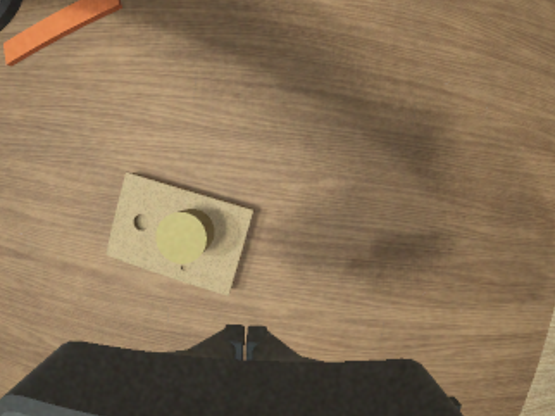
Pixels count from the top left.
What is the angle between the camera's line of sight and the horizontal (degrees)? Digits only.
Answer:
87
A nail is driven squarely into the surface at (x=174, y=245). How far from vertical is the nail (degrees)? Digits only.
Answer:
0
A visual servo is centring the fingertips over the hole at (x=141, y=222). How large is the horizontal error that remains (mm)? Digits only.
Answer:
97
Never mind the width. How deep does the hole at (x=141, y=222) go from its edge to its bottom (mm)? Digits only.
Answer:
9
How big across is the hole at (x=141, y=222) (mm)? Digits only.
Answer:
13
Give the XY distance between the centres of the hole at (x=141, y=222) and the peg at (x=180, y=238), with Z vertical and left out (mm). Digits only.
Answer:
42
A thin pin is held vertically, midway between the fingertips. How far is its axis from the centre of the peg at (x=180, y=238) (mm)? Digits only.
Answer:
56
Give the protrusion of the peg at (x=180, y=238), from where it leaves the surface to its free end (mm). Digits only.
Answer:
39
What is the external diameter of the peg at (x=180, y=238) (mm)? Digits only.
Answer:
35
